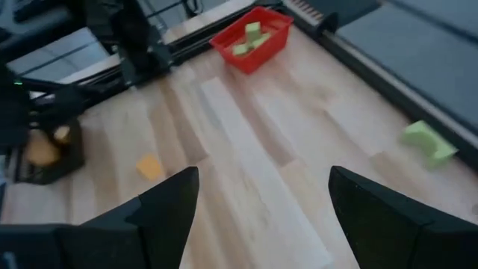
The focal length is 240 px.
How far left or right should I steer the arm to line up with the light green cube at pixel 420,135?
Right by 0.247 meters.
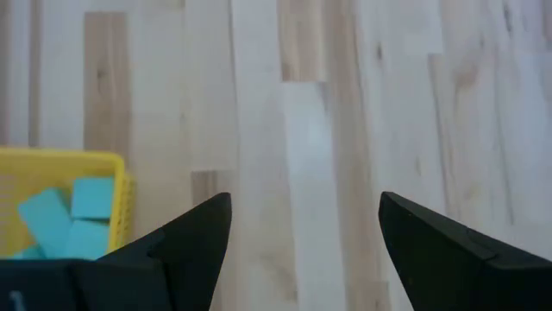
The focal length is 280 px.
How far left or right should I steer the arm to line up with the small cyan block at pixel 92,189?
Left by 0.154 meters.
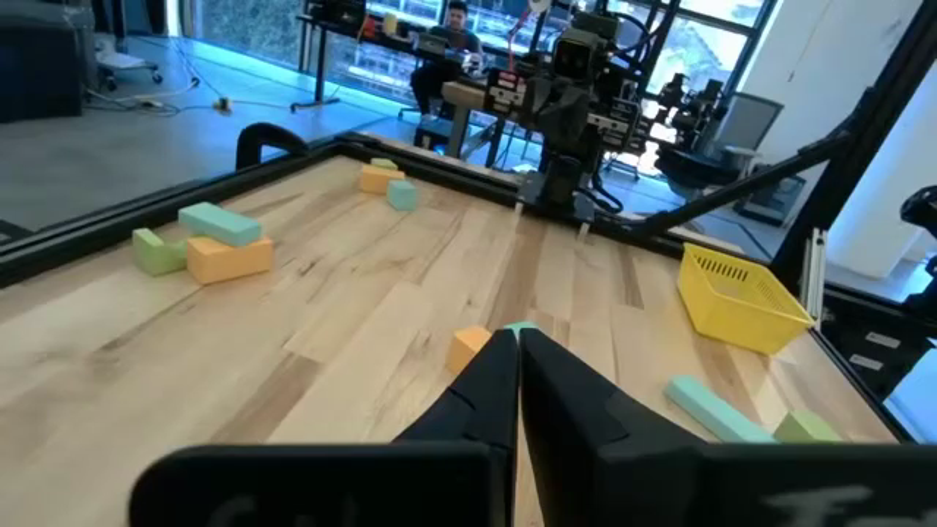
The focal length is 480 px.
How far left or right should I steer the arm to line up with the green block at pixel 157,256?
Left by 0.264 meters.
